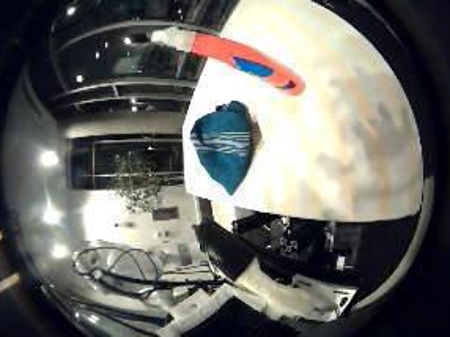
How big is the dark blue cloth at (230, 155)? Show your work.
Actual span ≈ 22.8 cm
Opposite edges: (214, 113), (240, 180)
Span in the image = sqrt((240 - 214)^2 + (180 - 113)^2) = 72 px
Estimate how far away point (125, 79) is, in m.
1.525
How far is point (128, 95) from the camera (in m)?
1.932
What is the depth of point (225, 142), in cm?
34.6
